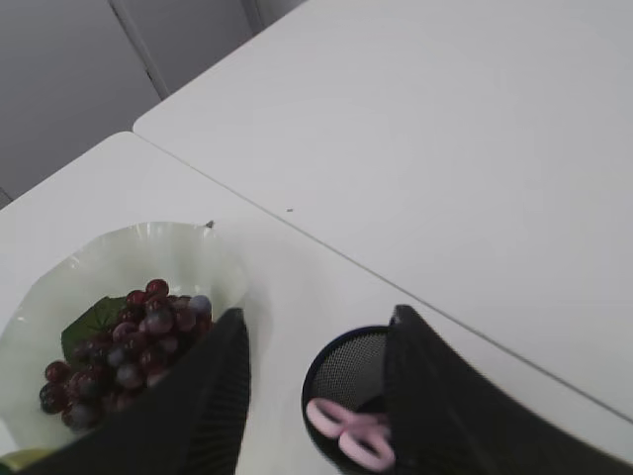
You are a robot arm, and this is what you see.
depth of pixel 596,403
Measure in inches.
About 12.5 inches from the camera.
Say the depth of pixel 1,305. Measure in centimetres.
Pixel 1,305 sits about 53.2 centimetres away.
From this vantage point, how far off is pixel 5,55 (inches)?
The depth is 36.7 inches.
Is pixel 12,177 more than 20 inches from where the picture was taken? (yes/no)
Yes.
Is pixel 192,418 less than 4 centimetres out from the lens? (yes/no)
No.
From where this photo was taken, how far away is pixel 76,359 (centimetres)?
Looks like 39.1 centimetres.
